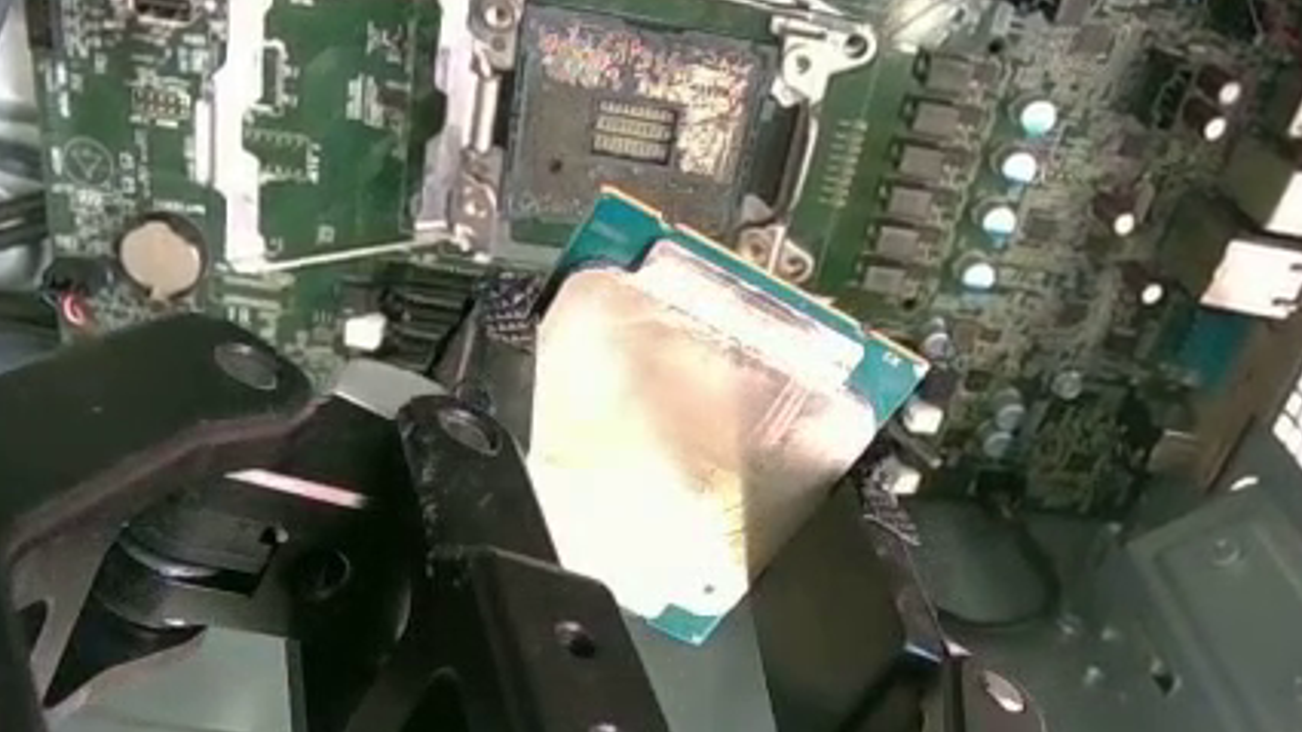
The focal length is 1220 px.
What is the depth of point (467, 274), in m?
0.31
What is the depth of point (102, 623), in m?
0.10
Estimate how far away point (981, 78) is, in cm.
28.2
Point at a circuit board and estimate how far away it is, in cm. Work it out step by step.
Location: (932, 44)
Edges: (47, 148), (1236, 148)
Size in the image = 1236 − 47 = 1189 px
Physical size ≈ 28.8 cm
Distance from the camera = focal length × physical size / size in the image = 1220 × 28.8 / 1189 = 29.6 cm
